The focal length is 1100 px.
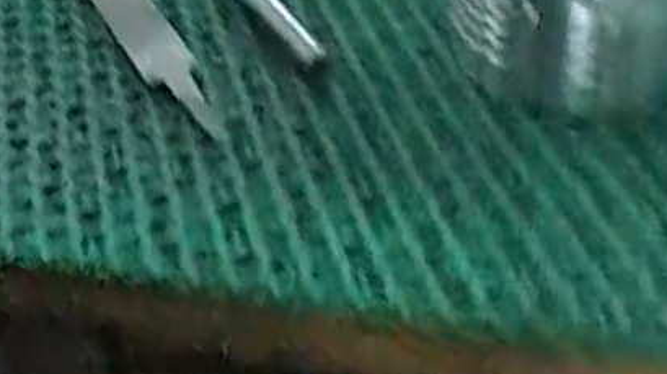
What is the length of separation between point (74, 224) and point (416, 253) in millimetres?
103

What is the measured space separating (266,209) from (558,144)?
0.087 m

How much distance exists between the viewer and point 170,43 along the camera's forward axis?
1.245ft

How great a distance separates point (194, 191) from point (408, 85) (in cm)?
7.9

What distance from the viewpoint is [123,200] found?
0.327 metres

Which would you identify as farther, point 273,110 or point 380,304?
point 273,110

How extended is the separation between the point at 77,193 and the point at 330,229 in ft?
0.265

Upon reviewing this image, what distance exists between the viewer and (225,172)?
0.333m

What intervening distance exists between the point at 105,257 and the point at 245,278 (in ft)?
0.146

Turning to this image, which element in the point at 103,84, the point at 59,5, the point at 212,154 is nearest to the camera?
the point at 212,154

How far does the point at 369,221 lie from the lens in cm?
31.0

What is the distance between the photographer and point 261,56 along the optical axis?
1.233ft

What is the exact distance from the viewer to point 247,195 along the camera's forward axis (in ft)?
1.065

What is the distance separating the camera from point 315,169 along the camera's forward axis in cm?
33.2

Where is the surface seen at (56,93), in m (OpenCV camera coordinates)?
(-0.096, -0.032, 0.376)

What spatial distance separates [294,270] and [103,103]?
0.108 meters

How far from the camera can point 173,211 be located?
32.2 cm

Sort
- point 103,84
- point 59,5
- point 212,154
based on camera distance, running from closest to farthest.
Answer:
point 212,154 → point 103,84 → point 59,5

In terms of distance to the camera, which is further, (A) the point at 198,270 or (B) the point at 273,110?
(B) the point at 273,110

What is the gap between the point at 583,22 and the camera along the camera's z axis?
0.318 m

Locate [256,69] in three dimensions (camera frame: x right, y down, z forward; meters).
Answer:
(-0.026, -0.040, 0.373)

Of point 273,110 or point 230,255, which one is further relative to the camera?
point 273,110

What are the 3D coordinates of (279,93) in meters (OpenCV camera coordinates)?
(-0.018, -0.031, 0.360)
